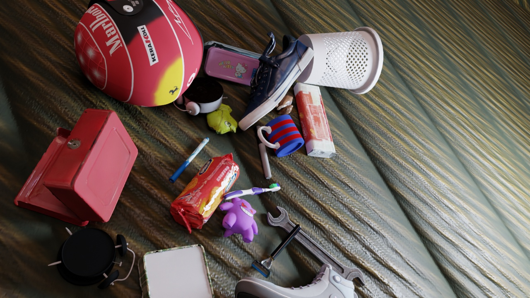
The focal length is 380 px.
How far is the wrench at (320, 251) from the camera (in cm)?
84.2
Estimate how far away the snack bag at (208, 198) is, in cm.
75.5
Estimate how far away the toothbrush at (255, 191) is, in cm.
81.0
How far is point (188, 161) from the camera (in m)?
0.805
